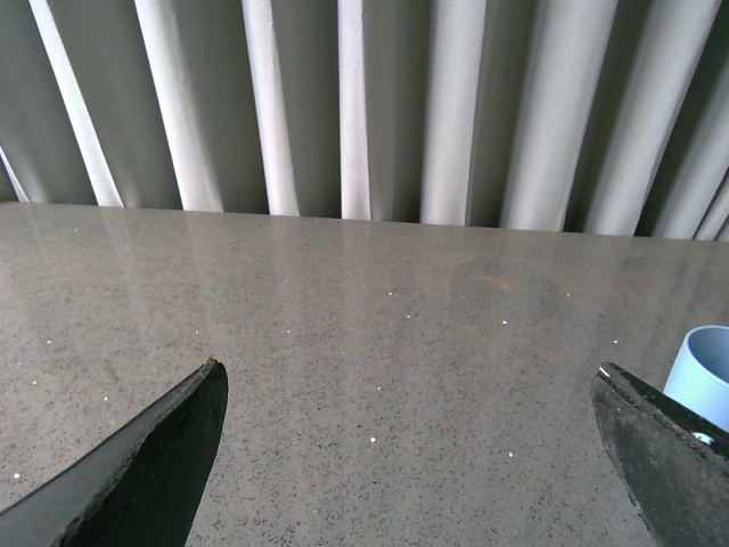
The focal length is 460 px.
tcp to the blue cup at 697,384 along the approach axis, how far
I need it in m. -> 0.156 meters
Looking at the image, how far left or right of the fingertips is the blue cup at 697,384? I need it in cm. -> right 22.3 centimeters
